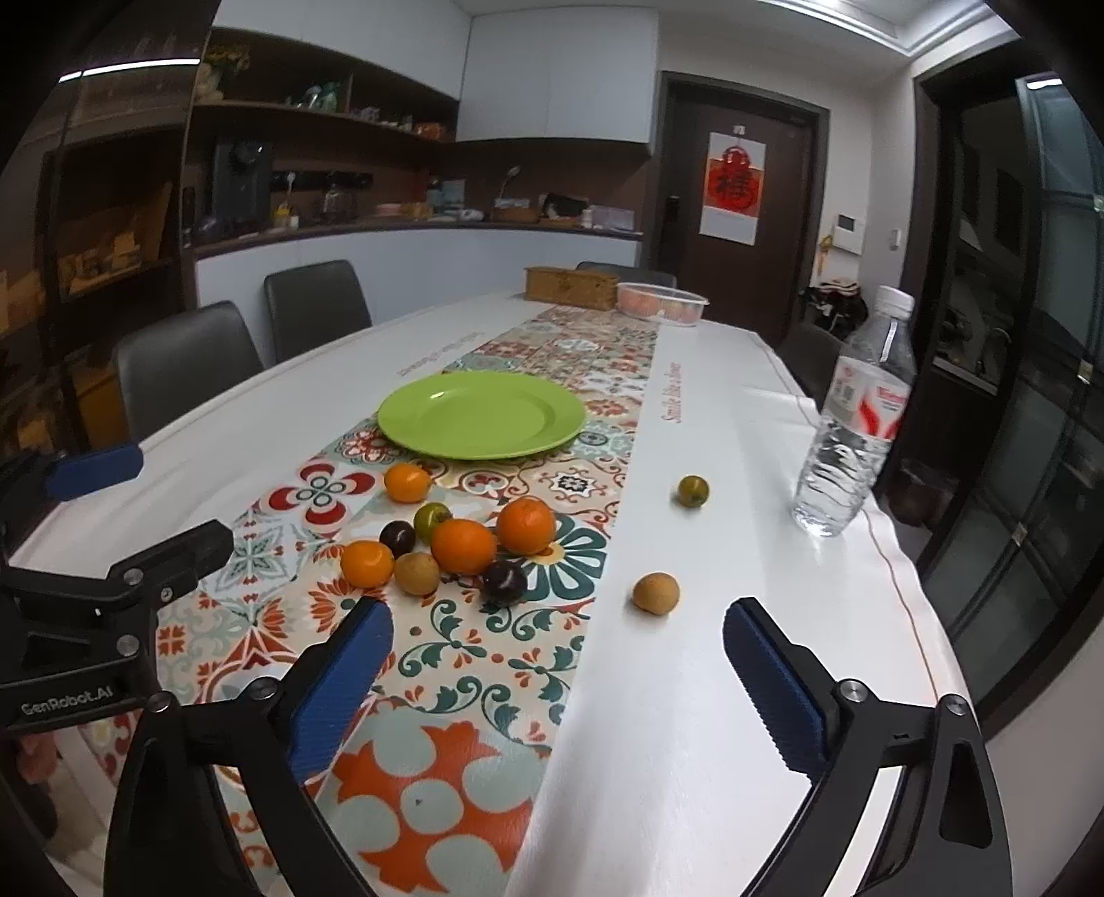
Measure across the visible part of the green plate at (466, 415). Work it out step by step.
True span ≈ 21.6 cm
Edge pixels: (377, 415), (585, 415)
Span in the image = 585 − 377 = 208 px
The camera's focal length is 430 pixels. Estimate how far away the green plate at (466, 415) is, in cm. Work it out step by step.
Distance from the camera = focal length × true span ÷ span in the image = 430 × 21.6 ÷ 208 = 44.7 cm
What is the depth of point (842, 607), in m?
0.257
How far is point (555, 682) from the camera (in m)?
0.204
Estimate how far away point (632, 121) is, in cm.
146.6
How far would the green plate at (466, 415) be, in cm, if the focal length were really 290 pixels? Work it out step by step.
Distance from the camera = focal length × true span ÷ span in the image = 290 × 21.6 ÷ 208 = 30.1 cm
